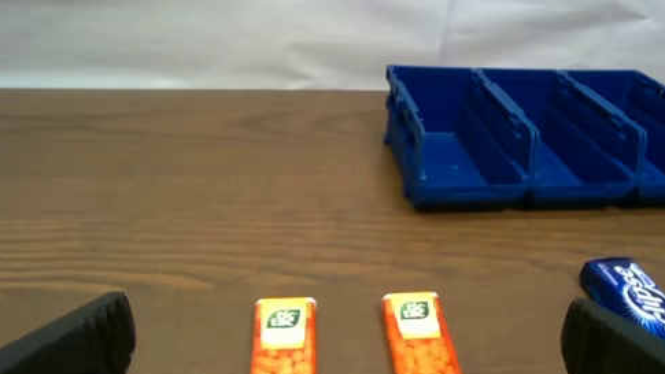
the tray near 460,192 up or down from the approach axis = down
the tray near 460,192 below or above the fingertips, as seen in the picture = above
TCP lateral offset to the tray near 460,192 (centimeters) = 9 to the right
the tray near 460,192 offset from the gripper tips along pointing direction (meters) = 0.26
